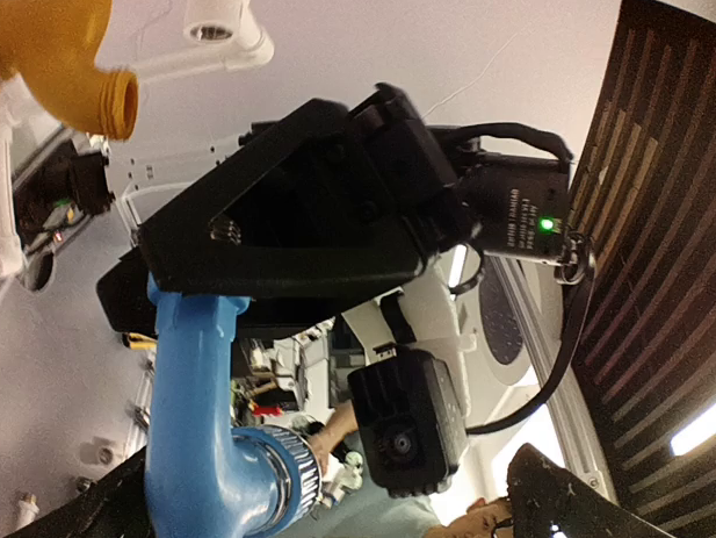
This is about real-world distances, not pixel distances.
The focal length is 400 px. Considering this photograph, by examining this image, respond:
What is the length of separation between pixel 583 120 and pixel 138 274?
0.795m

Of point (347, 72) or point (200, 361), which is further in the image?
point (347, 72)

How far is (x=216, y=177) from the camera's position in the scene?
91 mm

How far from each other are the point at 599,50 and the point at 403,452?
29.13 inches

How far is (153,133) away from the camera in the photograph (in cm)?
62.4

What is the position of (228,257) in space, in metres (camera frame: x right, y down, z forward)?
(-0.029, -0.003, 0.086)

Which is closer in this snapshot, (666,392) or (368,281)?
(368,281)

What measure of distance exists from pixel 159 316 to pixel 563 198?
6.78 inches

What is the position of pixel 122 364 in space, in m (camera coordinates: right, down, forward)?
(-0.465, 0.190, 0.673)

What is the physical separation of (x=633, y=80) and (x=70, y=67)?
8.000 feet

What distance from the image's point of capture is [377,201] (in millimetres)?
123

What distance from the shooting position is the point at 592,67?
570 millimetres

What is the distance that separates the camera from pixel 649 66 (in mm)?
1483

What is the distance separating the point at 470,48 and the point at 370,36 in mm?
164

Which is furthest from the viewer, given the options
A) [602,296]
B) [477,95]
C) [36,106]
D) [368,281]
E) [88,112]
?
[602,296]

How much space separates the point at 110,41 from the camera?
1.574 ft

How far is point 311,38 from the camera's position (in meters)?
0.539

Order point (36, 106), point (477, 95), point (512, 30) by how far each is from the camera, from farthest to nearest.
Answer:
point (477, 95) → point (512, 30) → point (36, 106)

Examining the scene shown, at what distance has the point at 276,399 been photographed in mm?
3867

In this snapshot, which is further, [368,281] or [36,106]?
[36,106]

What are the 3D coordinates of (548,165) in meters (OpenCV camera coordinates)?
(0.094, -0.050, 0.175)

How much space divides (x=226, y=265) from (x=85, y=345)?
0.656 metres

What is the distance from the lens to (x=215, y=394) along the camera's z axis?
0.080 metres
